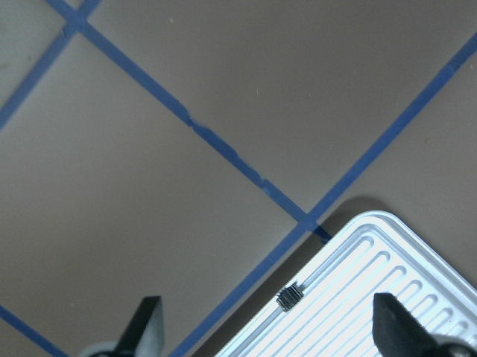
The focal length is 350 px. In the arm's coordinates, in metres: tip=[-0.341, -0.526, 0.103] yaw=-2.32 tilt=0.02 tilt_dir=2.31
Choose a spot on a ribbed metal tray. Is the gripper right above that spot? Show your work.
Ribbed metal tray: pixel (375, 256)
Where the gripper would land: (255, 231)
Offset right in the image: about 0.093 m
Offset up in the image: about -0.021 m
Image right, in the arm's axes = (cos(yaw), sin(yaw)) = (cos(-2.32), sin(-2.32)) = (-0.681, -0.732)
Image up, in the arm's axes = (-sin(yaw), cos(yaw)) = (0.732, -0.681)
Move = offset right * image right + offset up * image up = 0.093 * (-0.681, -0.732) + (-0.021) * (0.732, -0.681) = (-0.079, -0.054) m
New position = tip + move = (-0.341, -0.526) + (-0.079, -0.054) = (-0.420, -0.580) m
Length of the move = sqrt((-0.079)^2 + (-0.054)^2) = 0.096 m
Lined up (within 0.02 m)? 0.096 >= 0.02, so no
